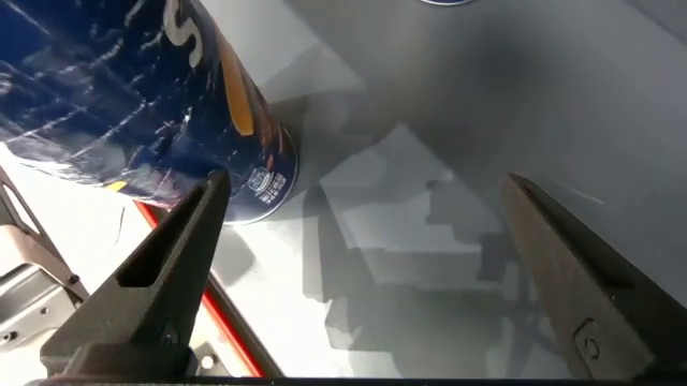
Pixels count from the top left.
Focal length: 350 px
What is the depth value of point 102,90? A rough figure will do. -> 3 in.
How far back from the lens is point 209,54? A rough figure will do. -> 4 in.
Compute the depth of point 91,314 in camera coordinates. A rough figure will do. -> 3 in.
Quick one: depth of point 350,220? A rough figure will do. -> 8 in.
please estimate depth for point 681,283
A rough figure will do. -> 7 in.
